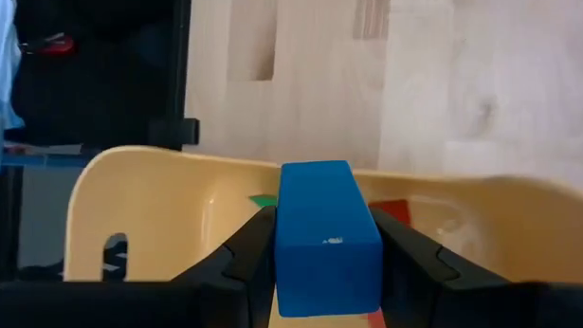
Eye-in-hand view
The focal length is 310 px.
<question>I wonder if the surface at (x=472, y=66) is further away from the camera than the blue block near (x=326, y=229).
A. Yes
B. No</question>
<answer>A.</answer>
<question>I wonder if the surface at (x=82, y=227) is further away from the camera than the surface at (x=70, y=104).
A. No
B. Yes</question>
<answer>A.</answer>
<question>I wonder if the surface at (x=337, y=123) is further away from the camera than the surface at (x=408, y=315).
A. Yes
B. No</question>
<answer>A.</answer>
